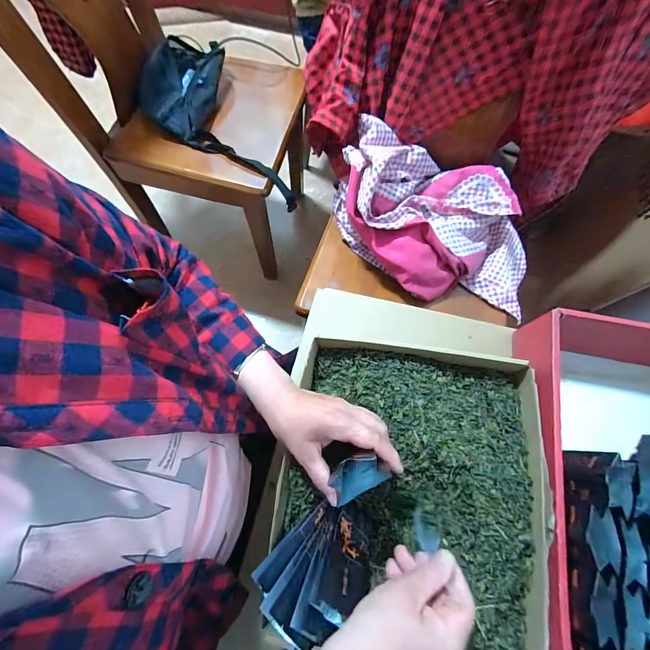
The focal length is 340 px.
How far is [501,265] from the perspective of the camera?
68.8 centimetres

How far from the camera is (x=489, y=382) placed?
43.3 centimetres

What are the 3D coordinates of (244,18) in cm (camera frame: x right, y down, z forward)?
(-39.9, -152.5, 167.1)

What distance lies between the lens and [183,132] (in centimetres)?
77.9

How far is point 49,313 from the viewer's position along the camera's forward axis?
18.8 centimetres

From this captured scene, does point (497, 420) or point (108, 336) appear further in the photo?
point (497, 420)

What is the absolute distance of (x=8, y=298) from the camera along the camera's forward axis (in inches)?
6.84

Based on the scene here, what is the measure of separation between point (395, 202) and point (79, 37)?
74.8cm

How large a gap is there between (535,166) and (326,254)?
439 mm

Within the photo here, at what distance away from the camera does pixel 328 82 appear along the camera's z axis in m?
0.67

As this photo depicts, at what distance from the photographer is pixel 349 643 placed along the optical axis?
10.49 inches

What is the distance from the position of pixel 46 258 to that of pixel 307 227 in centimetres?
120.2

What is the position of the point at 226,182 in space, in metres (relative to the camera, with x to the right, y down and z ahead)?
(-0.227, -0.328, 0.772)

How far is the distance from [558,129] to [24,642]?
84.8 centimetres

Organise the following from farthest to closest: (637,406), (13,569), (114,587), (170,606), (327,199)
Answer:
(327,199)
(637,406)
(170,606)
(114,587)
(13,569)

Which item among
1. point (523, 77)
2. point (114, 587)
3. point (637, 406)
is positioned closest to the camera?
point (114, 587)

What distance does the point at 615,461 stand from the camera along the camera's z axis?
1.067 feet

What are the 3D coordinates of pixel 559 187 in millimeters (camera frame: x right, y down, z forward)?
(460, -270, 661)

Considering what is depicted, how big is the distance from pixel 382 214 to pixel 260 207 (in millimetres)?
344

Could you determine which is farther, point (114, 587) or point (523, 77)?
point (523, 77)

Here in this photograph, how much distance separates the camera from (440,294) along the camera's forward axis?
2.201 ft

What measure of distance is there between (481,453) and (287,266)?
971 mm

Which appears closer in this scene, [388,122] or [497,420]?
[497,420]
